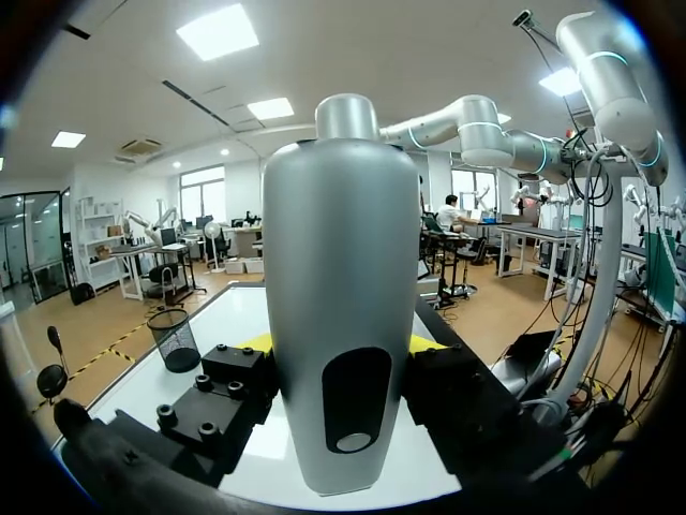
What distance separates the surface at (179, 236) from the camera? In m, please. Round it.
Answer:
2.7
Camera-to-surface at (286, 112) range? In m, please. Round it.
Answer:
3.0
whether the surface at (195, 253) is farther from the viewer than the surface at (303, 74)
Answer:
yes
